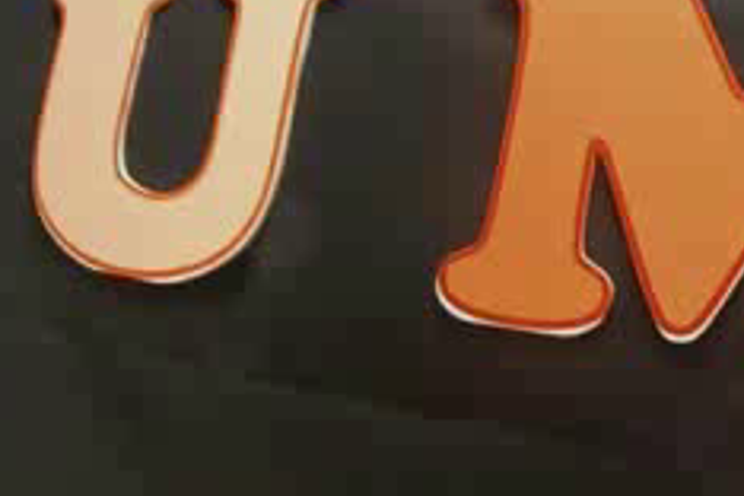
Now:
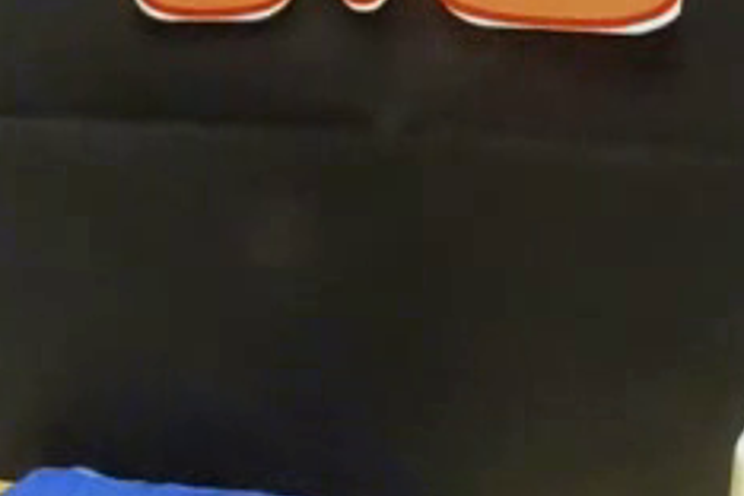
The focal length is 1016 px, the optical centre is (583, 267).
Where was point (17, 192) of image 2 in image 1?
[283, 452]
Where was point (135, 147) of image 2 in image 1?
[418, 430]
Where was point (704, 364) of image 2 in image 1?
out of view
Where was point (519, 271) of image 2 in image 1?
out of view
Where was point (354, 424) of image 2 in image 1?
out of view
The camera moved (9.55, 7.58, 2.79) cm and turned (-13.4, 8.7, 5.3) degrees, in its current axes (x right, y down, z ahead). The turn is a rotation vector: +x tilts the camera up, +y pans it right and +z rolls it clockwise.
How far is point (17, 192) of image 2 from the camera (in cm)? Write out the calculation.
Match in image 1: (283, 452)
Lens distortion: too large to triangulate
Depth ≈ 65.7 cm
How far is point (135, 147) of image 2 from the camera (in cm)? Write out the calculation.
Match in image 1: (418, 430)
Lens distortion: too large to triangulate
Depth ≈ 64.6 cm
